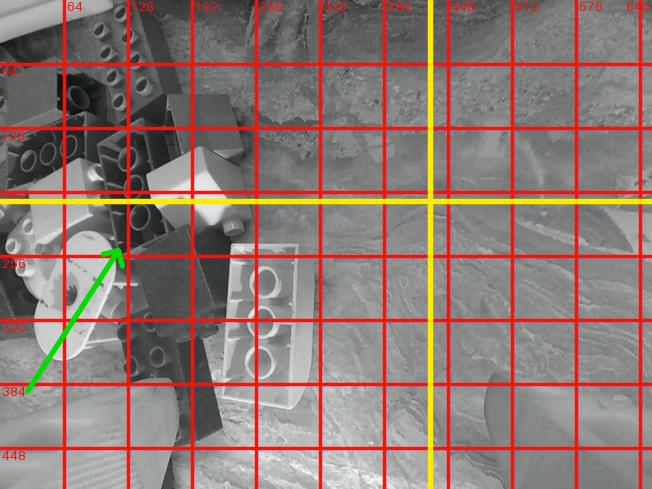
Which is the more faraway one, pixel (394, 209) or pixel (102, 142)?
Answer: pixel (102, 142)
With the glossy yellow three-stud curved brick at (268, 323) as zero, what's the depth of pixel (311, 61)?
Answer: 2.9 cm
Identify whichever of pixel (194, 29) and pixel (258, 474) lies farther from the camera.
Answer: pixel (194, 29)
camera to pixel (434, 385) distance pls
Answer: 15.7 cm
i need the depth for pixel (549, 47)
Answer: 15.6 cm
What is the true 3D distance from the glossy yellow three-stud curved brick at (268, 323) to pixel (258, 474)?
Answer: 7.2 cm
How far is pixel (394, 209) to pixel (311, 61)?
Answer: 8.6 cm
